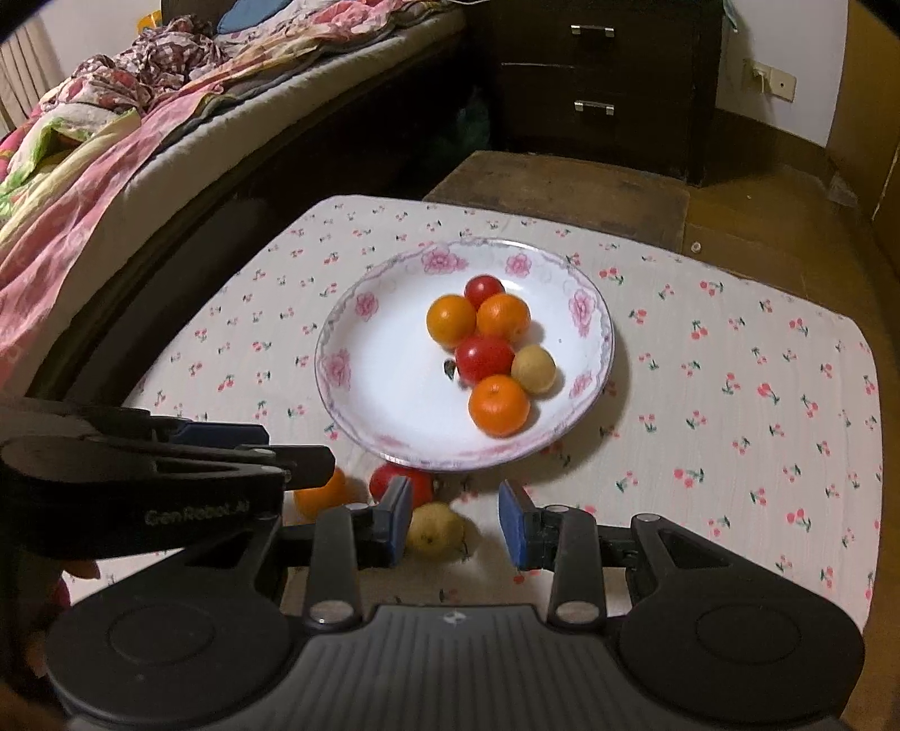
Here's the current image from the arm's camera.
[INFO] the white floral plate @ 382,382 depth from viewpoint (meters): 0.272
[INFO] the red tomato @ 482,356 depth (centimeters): 24.1
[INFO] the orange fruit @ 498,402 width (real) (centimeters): 3.2
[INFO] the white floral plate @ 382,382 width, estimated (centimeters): 18.1
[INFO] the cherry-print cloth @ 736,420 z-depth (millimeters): 221
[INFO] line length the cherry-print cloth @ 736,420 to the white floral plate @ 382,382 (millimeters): 231
